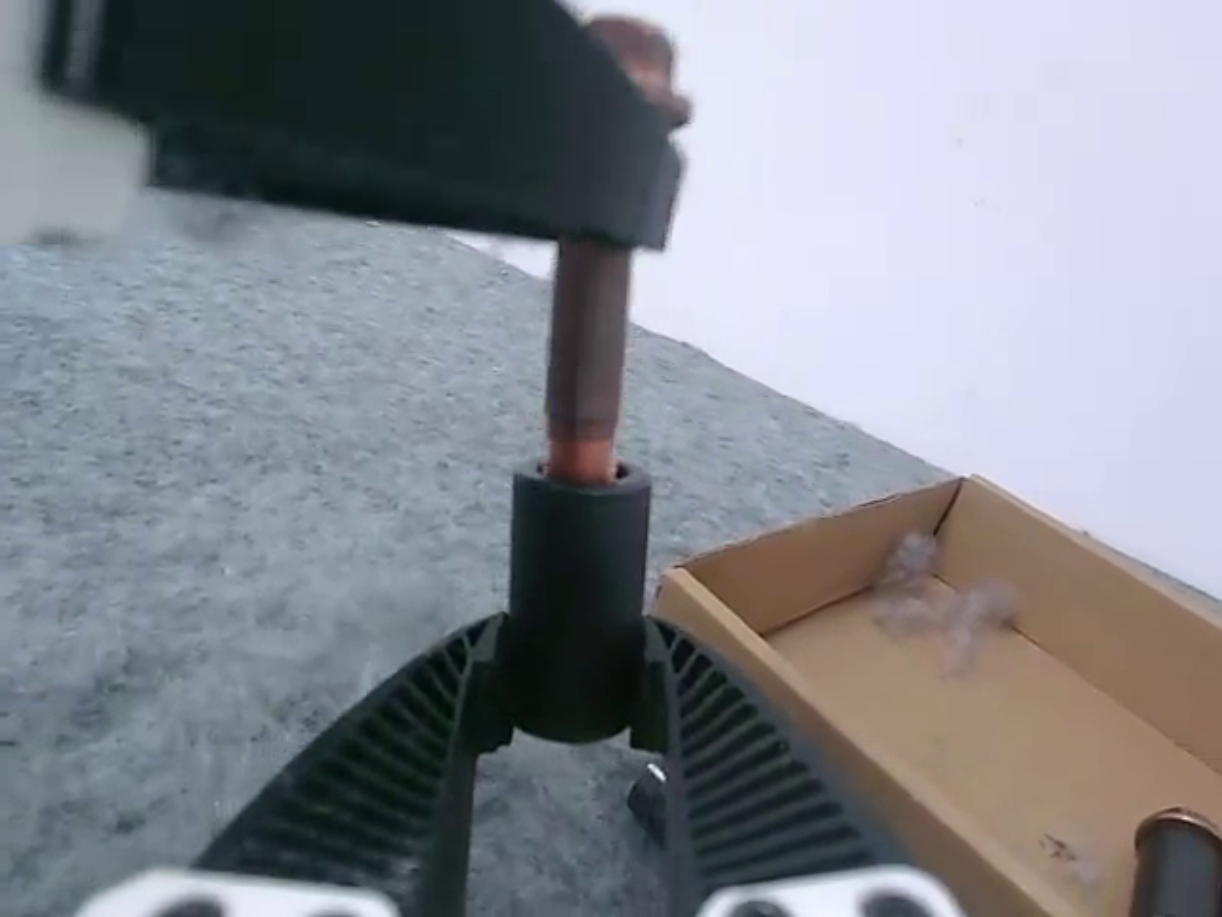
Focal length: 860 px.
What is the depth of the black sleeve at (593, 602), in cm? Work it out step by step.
Physical size: about 1.9 cm
Endpoints: (508, 598), (641, 605)
Apparent size = sqrt((641 - 508)^2 + (605 - 598)^2) = 133 px
Depth = focal length * physical size / apparent size = 860 * 1.9 / 133 = 12.3 cm
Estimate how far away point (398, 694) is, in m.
0.102
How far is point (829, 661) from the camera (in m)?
0.266
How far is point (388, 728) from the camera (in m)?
0.096
